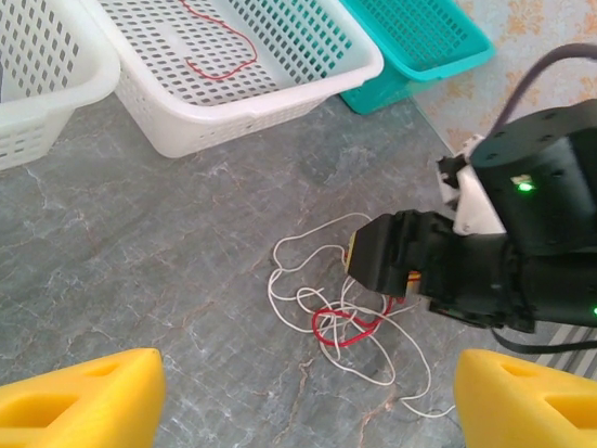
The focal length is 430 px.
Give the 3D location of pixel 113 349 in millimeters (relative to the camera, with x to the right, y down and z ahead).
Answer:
(-123, 84, 286)

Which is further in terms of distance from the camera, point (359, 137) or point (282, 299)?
point (359, 137)

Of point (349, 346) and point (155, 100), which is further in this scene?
point (349, 346)

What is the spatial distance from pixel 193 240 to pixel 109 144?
0.359 feet

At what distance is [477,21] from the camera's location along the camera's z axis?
1.980 ft

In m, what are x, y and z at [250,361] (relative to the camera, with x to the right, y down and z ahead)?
(-0.036, 0.103, 0.324)

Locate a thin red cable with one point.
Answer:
(254, 50)

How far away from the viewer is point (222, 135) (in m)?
0.367

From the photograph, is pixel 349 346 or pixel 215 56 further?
pixel 215 56

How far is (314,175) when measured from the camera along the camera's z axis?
453mm

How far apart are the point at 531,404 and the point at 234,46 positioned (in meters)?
0.496

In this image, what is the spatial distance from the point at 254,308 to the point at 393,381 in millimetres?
138

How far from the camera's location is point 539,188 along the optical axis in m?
0.200

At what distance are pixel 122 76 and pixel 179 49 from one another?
0.455ft

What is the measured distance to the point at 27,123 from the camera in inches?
8.91

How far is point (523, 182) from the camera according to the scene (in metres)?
0.202

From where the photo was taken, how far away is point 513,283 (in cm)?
25.7

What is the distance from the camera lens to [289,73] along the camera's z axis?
49.1 centimetres
